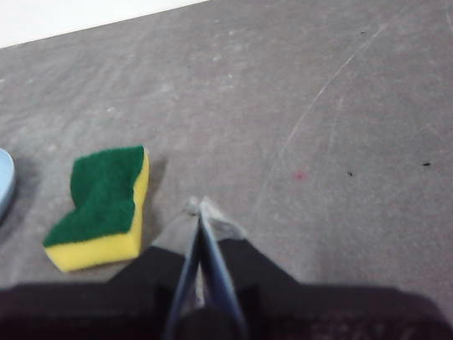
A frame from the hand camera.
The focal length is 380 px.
Would you say the end effector should go up or down, in its camera view, to point directly at the sponge?

Down.

Must the end effector translate rightward to align with the sponge? Return a boolean.

False

Along the direction of approach, how far does the sponge lie ahead of the tips?

About 10.6cm.

